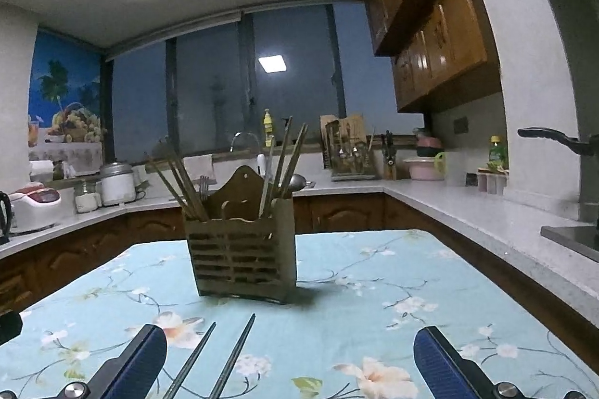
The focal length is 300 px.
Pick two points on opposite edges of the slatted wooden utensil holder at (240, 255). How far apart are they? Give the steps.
Actual size: about 18.9 cm
Edges: (236, 170), (242, 296)
Size in pixels = sqrt((242 - 236)^2 + (296 - 170)^2) = 126 px
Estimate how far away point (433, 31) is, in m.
0.953
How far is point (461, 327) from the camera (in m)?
0.276
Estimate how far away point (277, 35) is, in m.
1.881
